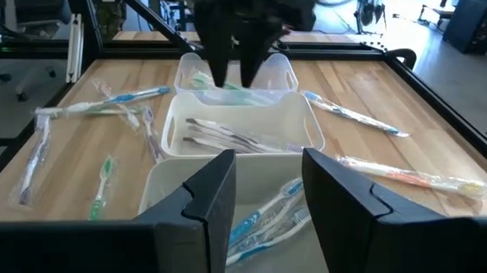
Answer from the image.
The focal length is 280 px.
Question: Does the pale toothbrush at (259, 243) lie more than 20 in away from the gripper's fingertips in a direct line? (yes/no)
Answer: No

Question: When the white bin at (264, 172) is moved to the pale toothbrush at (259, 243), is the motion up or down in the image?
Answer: Down

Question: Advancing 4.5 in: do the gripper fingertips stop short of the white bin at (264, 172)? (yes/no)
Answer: Yes

